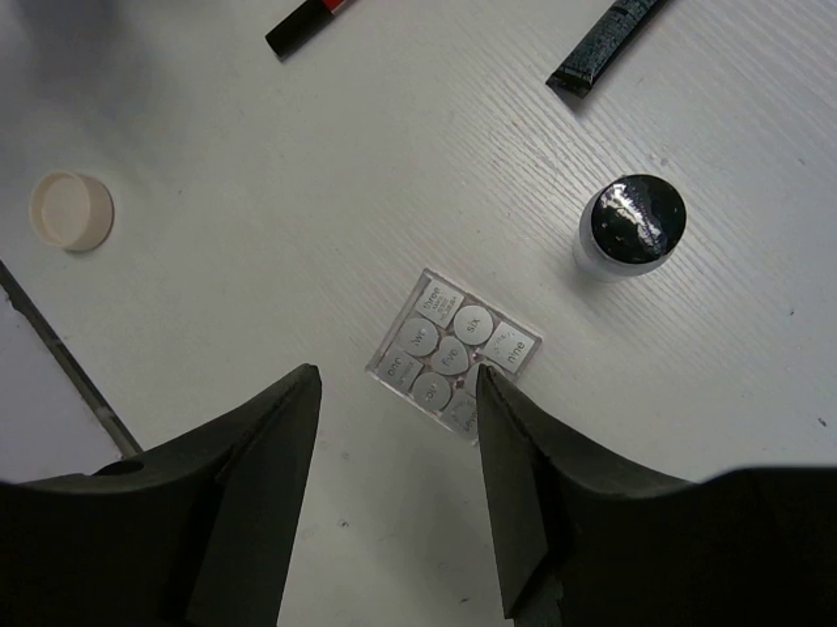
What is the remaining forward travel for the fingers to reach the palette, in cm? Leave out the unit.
8.1
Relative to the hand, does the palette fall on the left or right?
right
